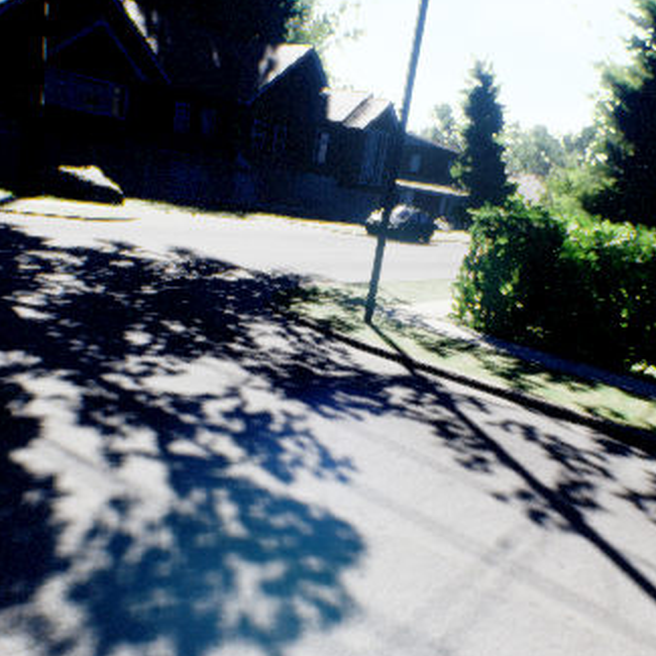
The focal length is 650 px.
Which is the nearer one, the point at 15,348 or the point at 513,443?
the point at 513,443

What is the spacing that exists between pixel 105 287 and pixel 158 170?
28408mm

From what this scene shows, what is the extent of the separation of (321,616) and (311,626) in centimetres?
11

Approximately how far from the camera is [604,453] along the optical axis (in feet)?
23.5

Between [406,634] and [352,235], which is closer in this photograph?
[406,634]

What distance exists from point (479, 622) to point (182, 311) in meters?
7.69

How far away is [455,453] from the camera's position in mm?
6463

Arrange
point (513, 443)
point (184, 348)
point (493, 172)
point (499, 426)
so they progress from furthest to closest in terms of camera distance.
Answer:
point (493, 172) → point (184, 348) → point (499, 426) → point (513, 443)

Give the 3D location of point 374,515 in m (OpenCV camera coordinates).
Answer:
(0.37, 1.47, 4.94)

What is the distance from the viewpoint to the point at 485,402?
8360 mm

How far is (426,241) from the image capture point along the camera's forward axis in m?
35.0

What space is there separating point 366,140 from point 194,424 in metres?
38.6

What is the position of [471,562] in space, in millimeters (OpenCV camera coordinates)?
(1031, 1681, 4482)

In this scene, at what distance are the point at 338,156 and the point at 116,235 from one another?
1047 inches

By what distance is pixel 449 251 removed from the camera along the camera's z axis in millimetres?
32097

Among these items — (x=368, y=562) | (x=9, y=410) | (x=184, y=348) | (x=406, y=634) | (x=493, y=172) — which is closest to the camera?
(x=406, y=634)

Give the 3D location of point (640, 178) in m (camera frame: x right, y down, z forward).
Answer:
(7.63, -3.60, 15.44)

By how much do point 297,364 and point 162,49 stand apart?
115 ft

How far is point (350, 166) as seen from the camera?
139 feet

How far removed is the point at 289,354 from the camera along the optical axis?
30.0ft

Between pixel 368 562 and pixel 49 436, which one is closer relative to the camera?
pixel 368 562

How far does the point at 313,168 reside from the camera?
43345 mm

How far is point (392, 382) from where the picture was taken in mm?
8591
